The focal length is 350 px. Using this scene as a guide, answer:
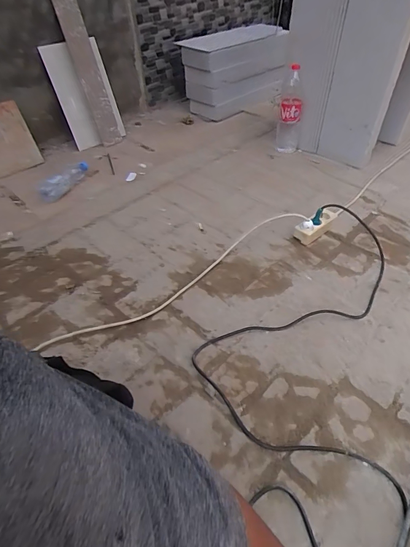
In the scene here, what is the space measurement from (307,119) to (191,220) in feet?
2.290

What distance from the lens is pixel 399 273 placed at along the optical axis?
95.6 cm

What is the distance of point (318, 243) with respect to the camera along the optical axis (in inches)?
41.14

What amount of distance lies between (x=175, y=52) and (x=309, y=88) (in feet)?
3.194

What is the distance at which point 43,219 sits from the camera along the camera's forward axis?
51.03 inches

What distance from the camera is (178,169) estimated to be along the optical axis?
57.06 inches

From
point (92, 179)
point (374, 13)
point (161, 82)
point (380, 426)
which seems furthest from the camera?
point (161, 82)

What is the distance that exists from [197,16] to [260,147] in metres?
0.996

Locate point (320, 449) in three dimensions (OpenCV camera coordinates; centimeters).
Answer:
(20.7, 31.6, 62.3)

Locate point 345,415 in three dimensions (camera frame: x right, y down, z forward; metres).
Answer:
(0.276, 0.277, 0.678)

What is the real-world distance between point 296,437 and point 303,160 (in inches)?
44.24

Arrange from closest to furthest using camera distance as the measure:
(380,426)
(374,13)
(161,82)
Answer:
(380,426) < (374,13) < (161,82)

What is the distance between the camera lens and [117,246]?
1.095 m

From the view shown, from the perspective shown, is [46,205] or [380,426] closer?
[380,426]

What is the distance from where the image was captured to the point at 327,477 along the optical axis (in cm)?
60.1

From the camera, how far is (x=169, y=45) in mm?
1964

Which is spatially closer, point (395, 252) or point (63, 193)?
point (395, 252)

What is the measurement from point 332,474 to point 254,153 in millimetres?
1274

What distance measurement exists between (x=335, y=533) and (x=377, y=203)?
1.004 metres

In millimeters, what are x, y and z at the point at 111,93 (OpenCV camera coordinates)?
(-488, -940, 1807)

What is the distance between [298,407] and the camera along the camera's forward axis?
68.8 cm

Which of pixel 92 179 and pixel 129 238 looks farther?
pixel 92 179

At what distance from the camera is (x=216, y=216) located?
46.32 inches
